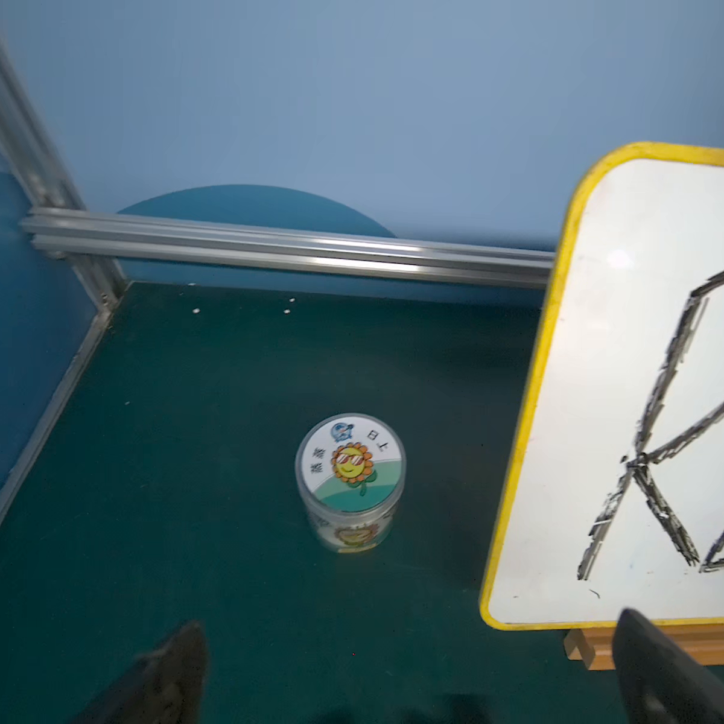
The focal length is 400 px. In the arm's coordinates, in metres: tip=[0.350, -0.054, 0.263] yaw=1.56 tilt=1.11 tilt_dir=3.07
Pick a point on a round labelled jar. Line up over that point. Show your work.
Round labelled jar: pixel (350, 456)
Where the gripper would land: (366, 688)
Error right in the picture: about -0.021 m
Error up in the picture: about 0.130 m
Picture right, in the arm's axes = (cos(yaw), sin(yaw)) = (cos(1.56), sin(1.56)) = (0.011, 1.000)
Picture up, in the arm's axes = (-sin(yaw), cos(yaw)) = (-1.000, 0.011)
Move = error right * picture right + error up * picture up = -0.021 * (0.011, 1.000) + 0.130 * (-1.000, 0.011) = (-0.130, -0.020) m
Target = tip + move = (0.350, -0.054) + (-0.130, -0.020) = (0.220, -0.074) m
Distance to move = sqrt((-0.130)^2 + (-0.020)^2) = 0.132 m
Already lined up (within 0.02 m)? 0.132 >= 0.02, so no
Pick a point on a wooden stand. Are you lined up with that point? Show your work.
Wooden stand: pixel (717, 644)
Where the gripper would land: (366, 688)
Error right in the picture: about 0.243 m
Error up in the picture: about 0.021 m
Picture right, in the arm's axes = (cos(yaw), sin(yaw)) = (cos(1.56), sin(1.56)) = (0.011, 1.000)
Picture up, in the arm's axes = (-sin(yaw), cos(yaw)) = (-1.000, 0.011)
Move = error right * picture right + error up * picture up = 0.243 * (0.011, 1.000) + 0.021 * (-1.000, 0.011) = (-0.018, 0.243) m
Target = tip + move = (0.350, -0.054) + (-0.018, 0.243) = (0.332, 0.189) m
Distance to move = sqrt((-0.018)^2 + 0.243^2) = 0.244 m
Lined up (within 0.02 m)? 0.244 >= 0.02, so no
